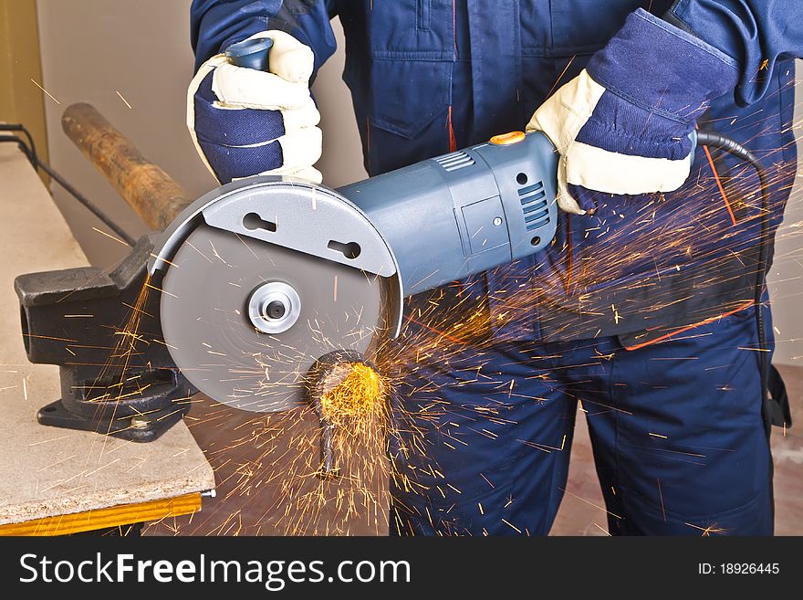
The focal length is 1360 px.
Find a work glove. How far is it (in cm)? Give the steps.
Pixel: (632, 111)
Edge pixels: (557, 201), (700, 40)
Apparent size = sqrt((700 - 557)**2 + (201 - 40)**2) = 215 px
True size ~ 19.4 cm
Depth = focal length * true size / apparent size = 1360 * 19.4 / 215 = 122.7 cm
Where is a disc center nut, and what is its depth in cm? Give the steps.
Pixel: (274, 307)
Edge pixels: (251, 322), (297, 292)
Apparent size = sqrt((297 - 251)**2 + (322 - 292)**2) = 55 px
True size ~ 4.6 cm
Depth = focal length * true size / apparent size = 1360 * 4.6 / 55 = 113.7 cm
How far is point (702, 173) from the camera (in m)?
1.384
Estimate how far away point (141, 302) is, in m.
1.129
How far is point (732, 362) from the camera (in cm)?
143.1
